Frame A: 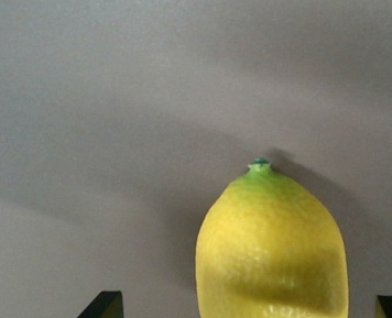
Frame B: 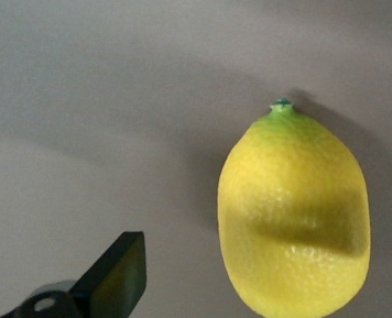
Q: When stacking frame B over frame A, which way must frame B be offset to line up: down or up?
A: down
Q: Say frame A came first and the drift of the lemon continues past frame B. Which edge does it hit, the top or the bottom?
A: the top
